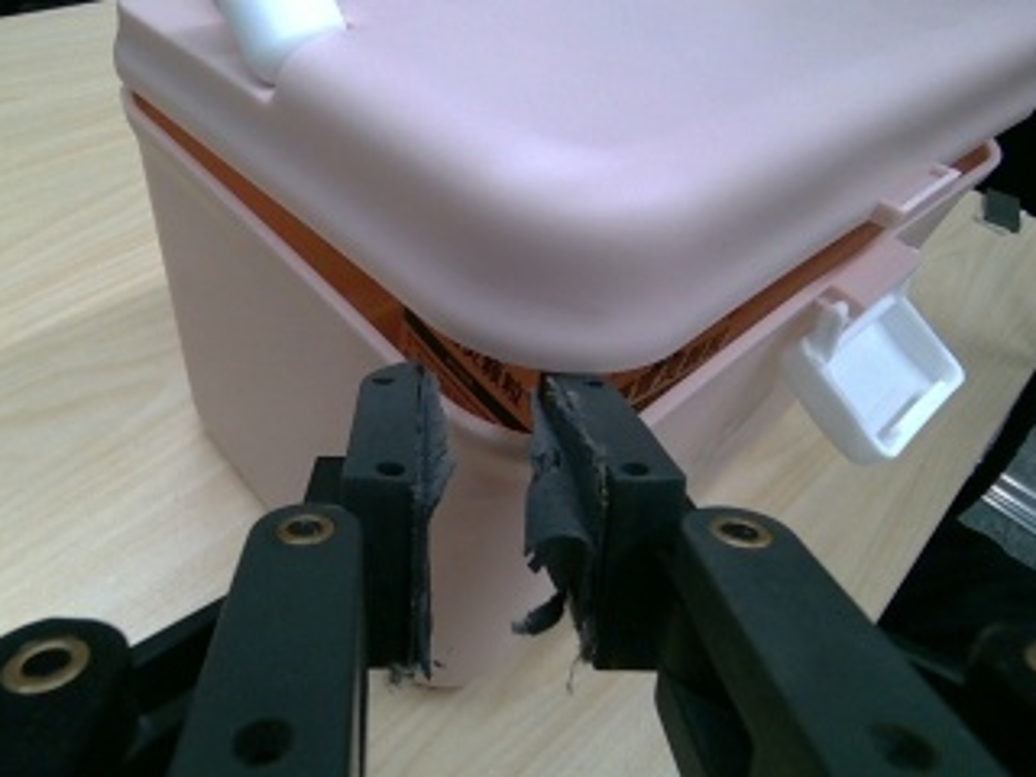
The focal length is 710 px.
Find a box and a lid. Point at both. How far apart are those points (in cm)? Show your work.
Box: at (503, 189), depth ~ 9.0 cm
Lid: at (574, 166), depth ~ 9.1 cm
Gap across the image ~ 1.0 cm
Depth gap = 9.1 - 9.0 = 0.1 cm
Straight-line distance = sqrt(gap across the image**2 + depth gap**2) = sqrt(1.0**2 + 0.1**2) = 1.0 cm
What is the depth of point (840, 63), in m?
0.144
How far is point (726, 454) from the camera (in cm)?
25.2
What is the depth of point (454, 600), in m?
0.155
